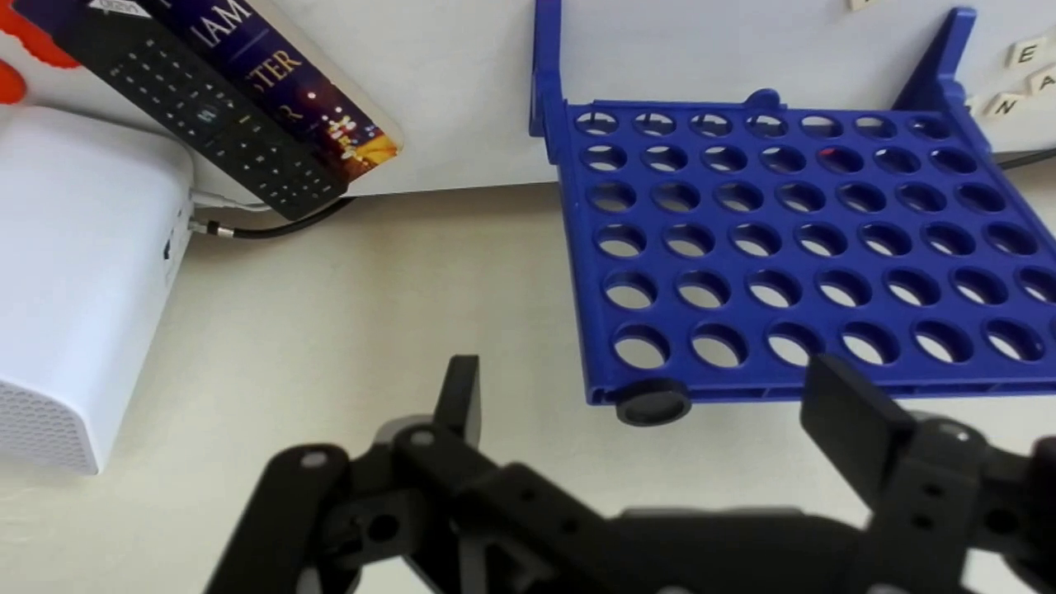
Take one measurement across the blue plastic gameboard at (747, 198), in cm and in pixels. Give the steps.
Real span: about 24.4 cm
Edges: (562, 202), (1019, 194)
Apparent span = sqrt((1019 - 562)^2 + (202 - 194)^2) = 457 px
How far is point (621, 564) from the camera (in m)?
0.075
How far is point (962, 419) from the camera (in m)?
0.403
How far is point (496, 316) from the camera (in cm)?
45.4
